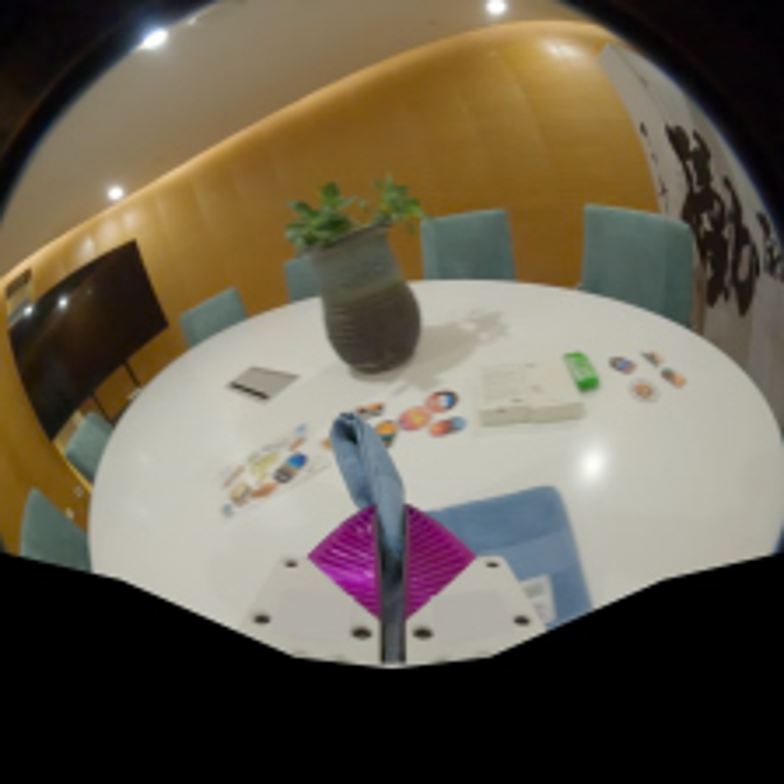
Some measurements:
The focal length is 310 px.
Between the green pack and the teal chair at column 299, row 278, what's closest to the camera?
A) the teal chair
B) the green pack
B)
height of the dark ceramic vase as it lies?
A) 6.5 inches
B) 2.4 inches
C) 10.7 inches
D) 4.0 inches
C)
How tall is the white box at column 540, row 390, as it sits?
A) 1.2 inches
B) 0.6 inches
A)
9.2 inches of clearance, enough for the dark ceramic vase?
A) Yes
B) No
A)
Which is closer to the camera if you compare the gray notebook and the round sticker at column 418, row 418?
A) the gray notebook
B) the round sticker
B)
